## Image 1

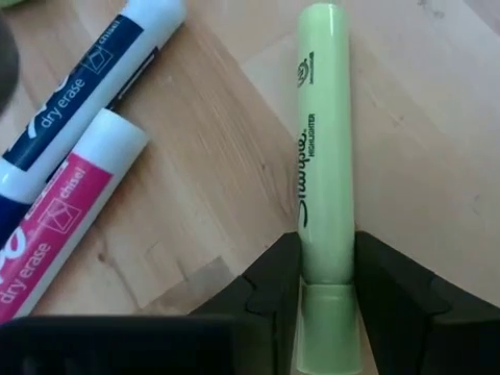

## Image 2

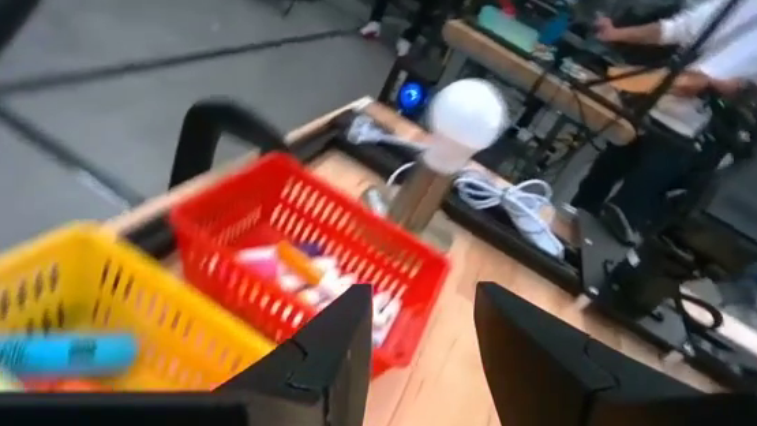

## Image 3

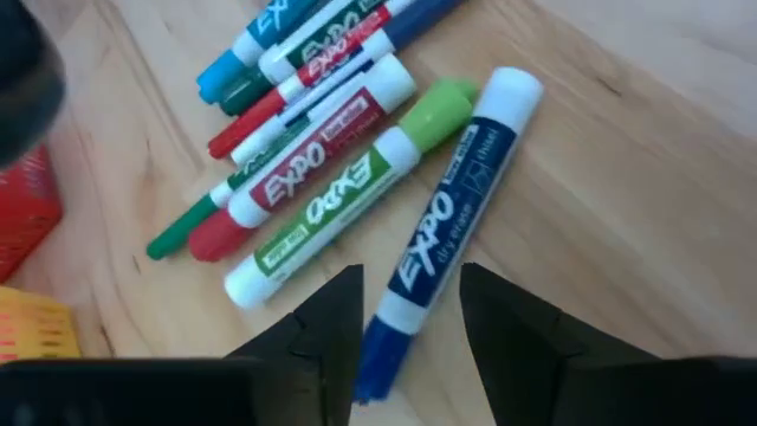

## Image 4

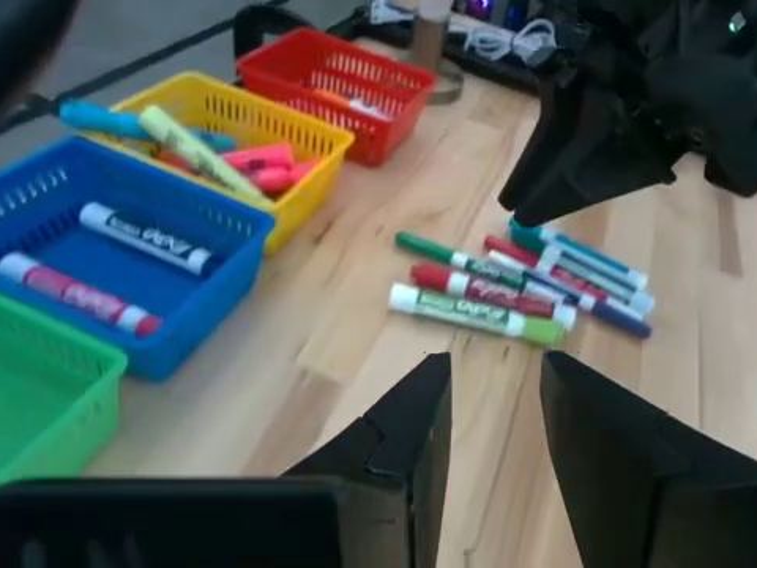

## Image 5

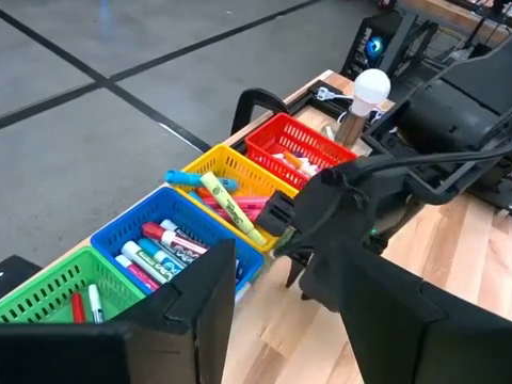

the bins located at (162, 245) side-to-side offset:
left by 12 centimetres
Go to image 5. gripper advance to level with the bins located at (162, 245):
27 centimetres
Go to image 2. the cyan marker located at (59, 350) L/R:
left
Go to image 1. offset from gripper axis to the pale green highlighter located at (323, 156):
left by 0 centimetres; up by 3 centimetres
